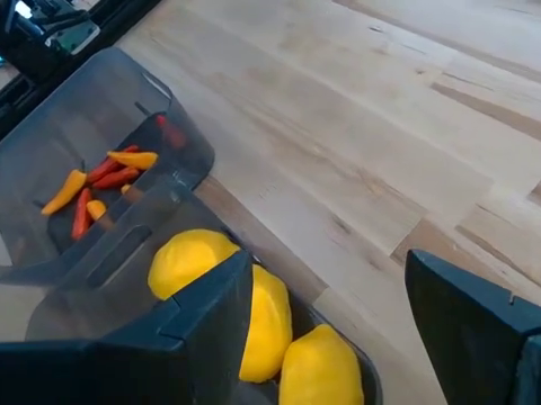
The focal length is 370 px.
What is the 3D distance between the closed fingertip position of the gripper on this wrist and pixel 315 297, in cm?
16.2

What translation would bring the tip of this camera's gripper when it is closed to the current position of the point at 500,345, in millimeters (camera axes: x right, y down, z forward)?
(20, 7, -47)

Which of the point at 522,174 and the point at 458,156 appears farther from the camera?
the point at 458,156

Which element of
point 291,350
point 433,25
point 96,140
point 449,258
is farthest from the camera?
point 96,140

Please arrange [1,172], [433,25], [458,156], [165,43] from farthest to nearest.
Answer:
[165,43] → [1,172] → [433,25] → [458,156]

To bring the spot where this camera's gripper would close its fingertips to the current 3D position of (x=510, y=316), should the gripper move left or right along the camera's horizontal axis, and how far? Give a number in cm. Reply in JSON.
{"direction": "right", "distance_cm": 2.3}

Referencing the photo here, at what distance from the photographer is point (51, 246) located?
38.0 cm

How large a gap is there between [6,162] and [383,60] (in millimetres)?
361

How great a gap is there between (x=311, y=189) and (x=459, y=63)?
0.17 metres

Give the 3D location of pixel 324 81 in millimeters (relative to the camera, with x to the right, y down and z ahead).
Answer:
(51, -115, 344)

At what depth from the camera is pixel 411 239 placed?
251mm

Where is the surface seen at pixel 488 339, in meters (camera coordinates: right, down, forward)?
(0.041, 0.026, 0.064)

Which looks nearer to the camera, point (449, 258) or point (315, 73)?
point (449, 258)

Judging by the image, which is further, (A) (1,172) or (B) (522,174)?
(A) (1,172)

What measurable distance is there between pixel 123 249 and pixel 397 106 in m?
0.24

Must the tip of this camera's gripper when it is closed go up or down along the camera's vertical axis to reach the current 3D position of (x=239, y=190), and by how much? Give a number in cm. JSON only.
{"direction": "up", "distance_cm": 2.9}

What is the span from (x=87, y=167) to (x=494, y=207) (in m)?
0.39

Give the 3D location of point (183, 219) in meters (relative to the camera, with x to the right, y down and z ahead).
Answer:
(-0.063, 0.013, 0.275)

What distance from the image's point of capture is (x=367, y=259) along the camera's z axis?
0.26 metres

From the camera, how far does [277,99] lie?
356 mm

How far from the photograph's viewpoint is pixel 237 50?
412mm

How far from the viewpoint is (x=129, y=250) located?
27.0 centimetres

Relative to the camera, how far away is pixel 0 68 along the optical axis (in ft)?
1.95

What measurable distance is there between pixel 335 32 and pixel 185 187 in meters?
0.21

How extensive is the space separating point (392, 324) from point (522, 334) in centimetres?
19.0

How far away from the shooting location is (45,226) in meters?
0.39

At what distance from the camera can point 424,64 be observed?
309 millimetres
